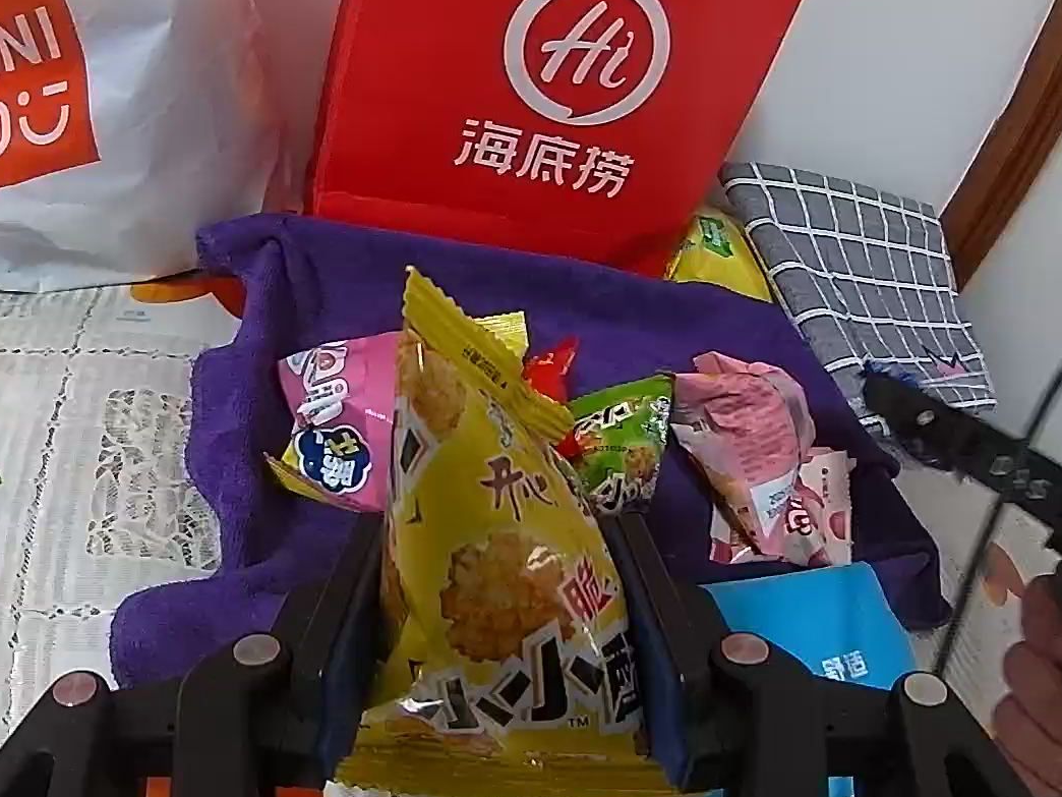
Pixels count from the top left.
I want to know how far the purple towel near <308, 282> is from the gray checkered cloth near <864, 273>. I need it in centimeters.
44.2
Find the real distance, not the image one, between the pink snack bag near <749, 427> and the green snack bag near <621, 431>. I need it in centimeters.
5.6
